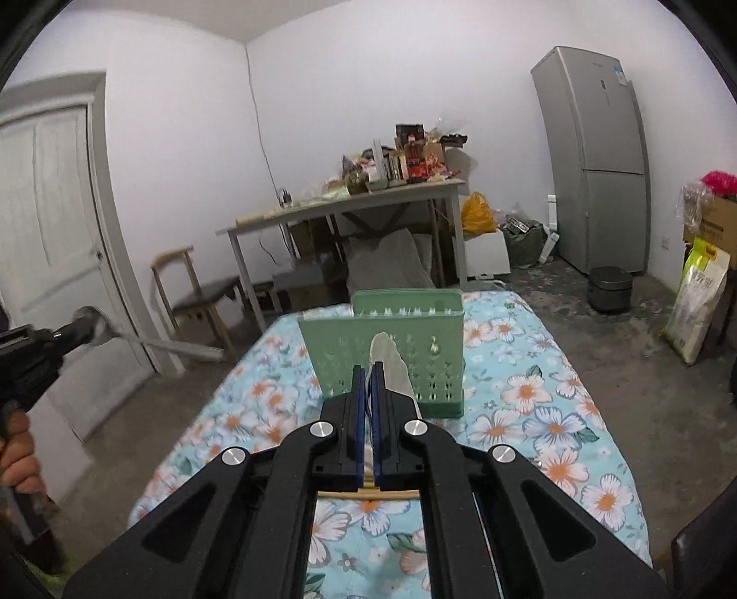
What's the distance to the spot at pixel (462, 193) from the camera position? Around 208.0 centimeters.
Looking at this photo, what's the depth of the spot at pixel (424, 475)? It's about 6.6 centimeters away.
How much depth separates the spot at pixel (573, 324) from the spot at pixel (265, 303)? Depth difference is 87.2 centimeters.
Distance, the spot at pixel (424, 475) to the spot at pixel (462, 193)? Roughly 235.9 centimeters in a straight line.
